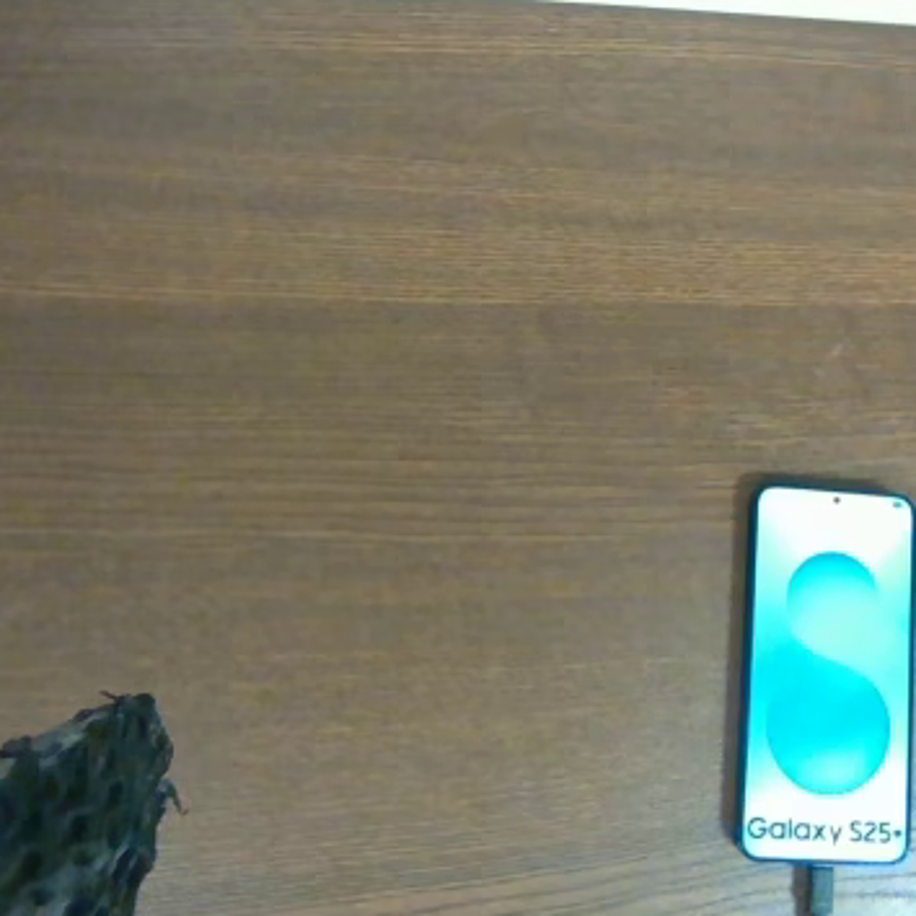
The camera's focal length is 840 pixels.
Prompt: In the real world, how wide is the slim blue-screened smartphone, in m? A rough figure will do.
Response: Roughly 0.07 m.

